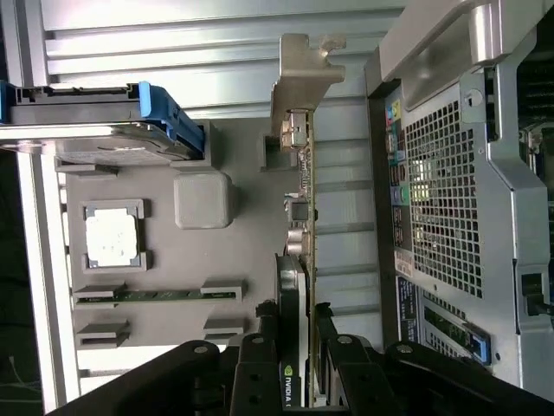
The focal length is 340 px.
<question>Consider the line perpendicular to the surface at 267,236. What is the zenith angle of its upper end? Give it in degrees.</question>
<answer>1</answer>
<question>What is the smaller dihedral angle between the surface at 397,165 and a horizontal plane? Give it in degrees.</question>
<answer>88</answer>
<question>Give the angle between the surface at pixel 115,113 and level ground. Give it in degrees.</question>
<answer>3</answer>
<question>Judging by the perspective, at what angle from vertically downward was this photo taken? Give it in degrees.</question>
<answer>1</answer>
